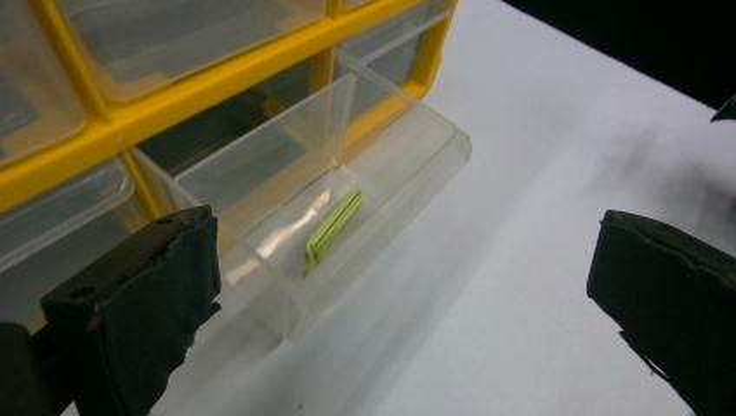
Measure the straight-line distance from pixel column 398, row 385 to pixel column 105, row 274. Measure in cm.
18.5 cm
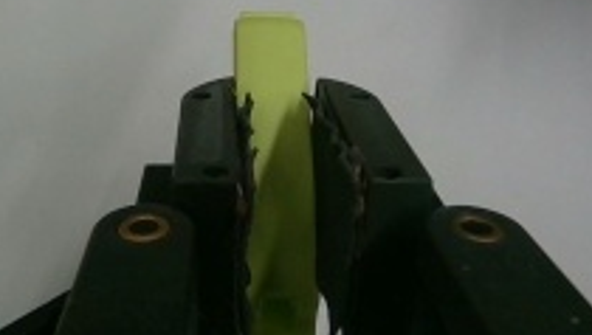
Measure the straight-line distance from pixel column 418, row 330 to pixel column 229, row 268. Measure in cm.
2.4 cm
